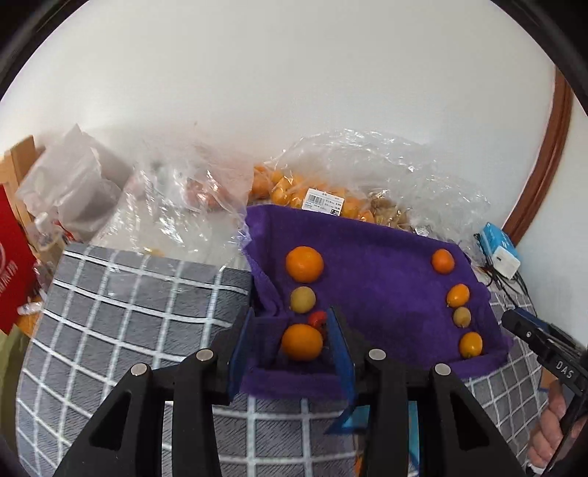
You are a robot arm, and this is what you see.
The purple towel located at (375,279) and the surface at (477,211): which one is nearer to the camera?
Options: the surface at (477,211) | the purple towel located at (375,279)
the purple towel located at (375,279)

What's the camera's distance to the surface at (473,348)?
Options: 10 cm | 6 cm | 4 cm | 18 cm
18 cm

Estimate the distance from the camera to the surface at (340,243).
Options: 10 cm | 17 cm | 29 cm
29 cm

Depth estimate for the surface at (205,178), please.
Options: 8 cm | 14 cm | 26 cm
26 cm

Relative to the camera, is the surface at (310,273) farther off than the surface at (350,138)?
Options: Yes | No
No

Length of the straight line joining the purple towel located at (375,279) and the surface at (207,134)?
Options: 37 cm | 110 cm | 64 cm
37 cm

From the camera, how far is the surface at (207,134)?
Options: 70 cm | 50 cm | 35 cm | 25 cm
35 cm

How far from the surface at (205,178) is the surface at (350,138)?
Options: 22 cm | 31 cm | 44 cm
22 cm

